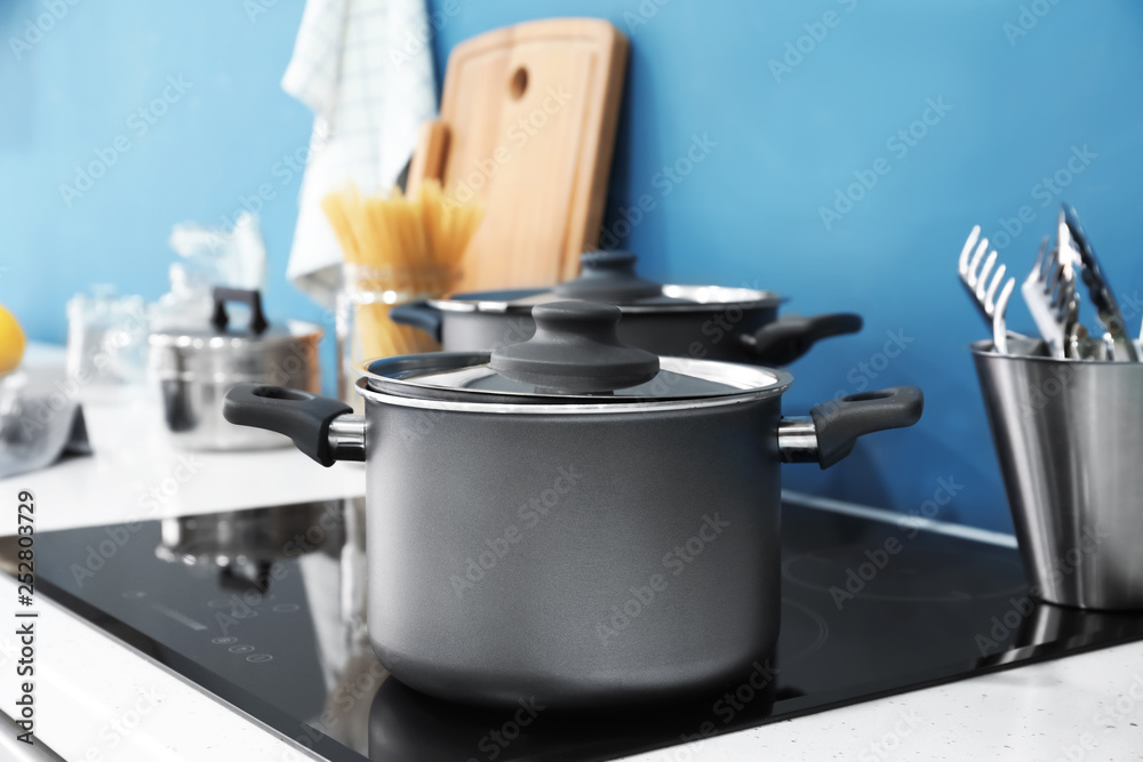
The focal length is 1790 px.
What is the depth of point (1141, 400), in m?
0.956
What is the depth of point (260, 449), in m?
1.571
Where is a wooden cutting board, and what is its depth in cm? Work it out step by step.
Location: (529, 144)
Endpoints: (504, 286), (552, 18)
Apparent size = sqrt((552 - 504)**2 + (286 - 18)**2) = 272 px
Actual size ~ 23.8 cm
Distance from the camera = focal length * actual size / apparent size = 1790 * 23.8 / 272 = 156.6 cm
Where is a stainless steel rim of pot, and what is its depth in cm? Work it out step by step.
Location: (535, 403)
Endpoints: (357, 386), (785, 386)
Apparent size = 785 - 357 = 428 px
Actual size ~ 19.9 cm
Distance from the camera = focal length * actual size / apparent size = 1790 * 19.9 / 428 = 83.2 cm
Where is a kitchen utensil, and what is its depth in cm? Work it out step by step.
Location: (568, 507)
Endpoints: (225, 410), (911, 422)
Apparent size = sqrt((911 - 225)**2 + (422 - 410)**2) = 686 px
Actual size ~ 31.3 cm
Distance from the camera = focal length * actual size / apparent size = 1790 * 31.3 / 686 = 81.7 cm
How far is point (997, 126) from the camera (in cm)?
119.4
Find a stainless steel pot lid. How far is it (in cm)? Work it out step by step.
Location: (567, 367)
Endpoints: (365, 367), (790, 377)
Apparent size = sqrt((790 - 365)**2 + (377 - 367)**2) = 425 px
Actual size ~ 20.1 cm
Distance from the camera = focal length * actual size / apparent size = 1790 * 20.1 / 425 = 84.7 cm
